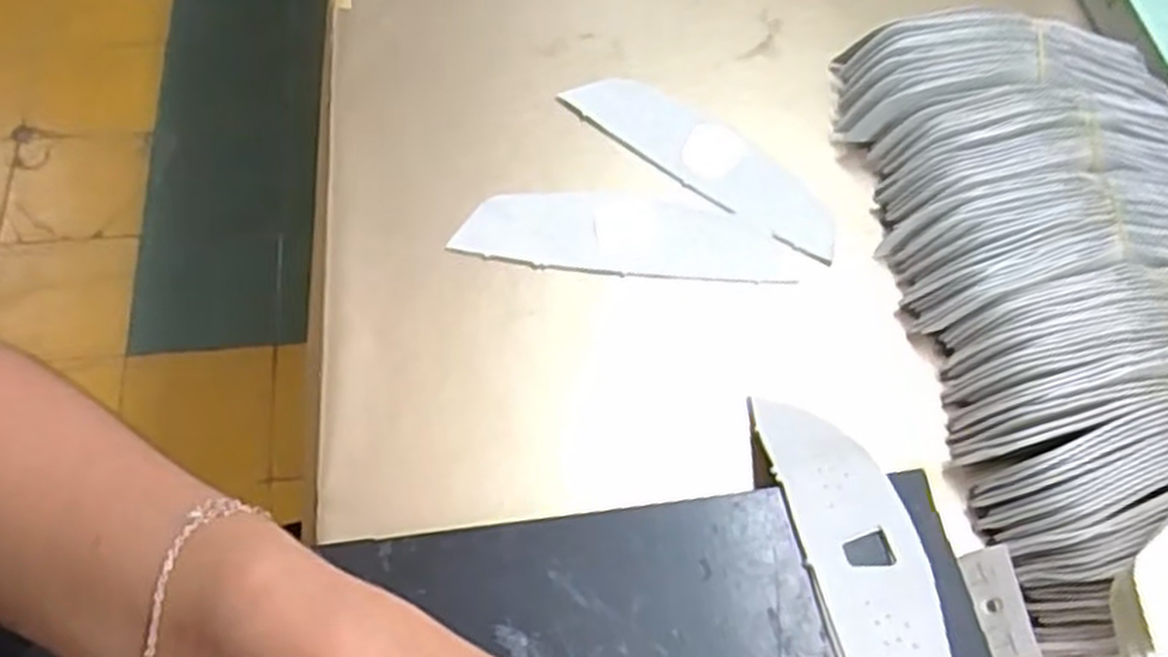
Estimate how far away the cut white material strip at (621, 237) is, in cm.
51.6
